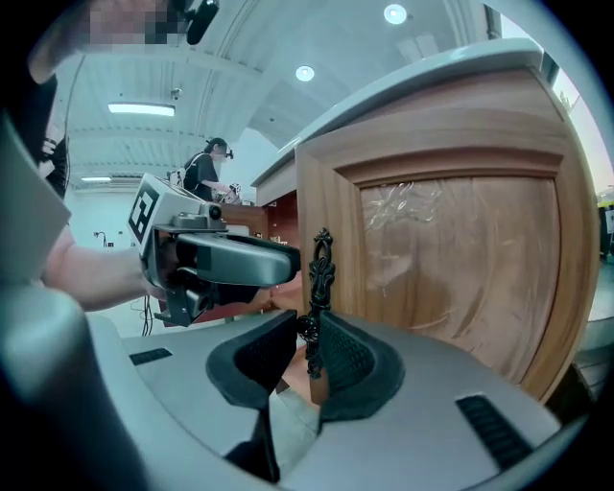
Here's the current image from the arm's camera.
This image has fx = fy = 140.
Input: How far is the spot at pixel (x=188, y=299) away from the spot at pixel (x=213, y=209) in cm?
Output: about 10.4 centimeters
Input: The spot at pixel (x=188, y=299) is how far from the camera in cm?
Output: about 11.5 centimeters
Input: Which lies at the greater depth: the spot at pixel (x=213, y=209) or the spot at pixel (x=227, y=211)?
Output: the spot at pixel (x=227, y=211)
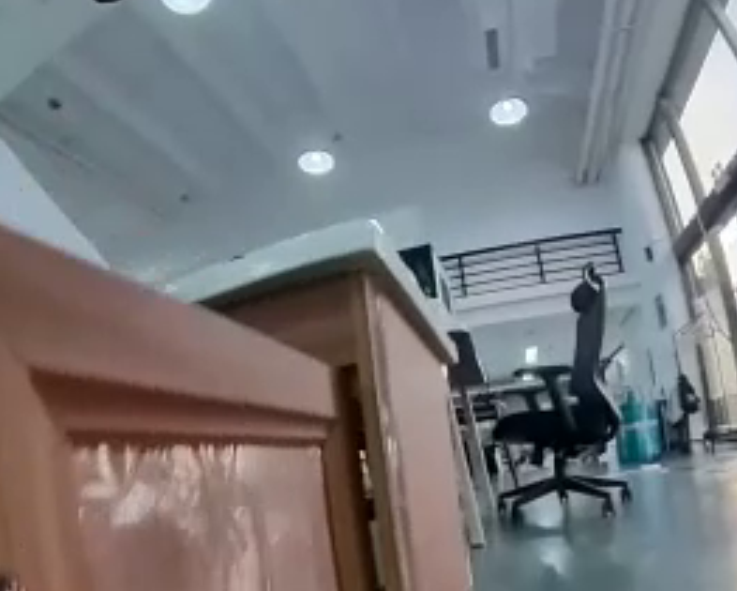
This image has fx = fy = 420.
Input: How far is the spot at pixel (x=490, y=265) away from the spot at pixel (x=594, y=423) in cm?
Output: about 540.3 centimeters
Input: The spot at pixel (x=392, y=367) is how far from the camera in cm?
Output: about 33.3 centimeters
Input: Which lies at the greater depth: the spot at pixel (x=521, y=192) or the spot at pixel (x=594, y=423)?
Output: the spot at pixel (x=521, y=192)
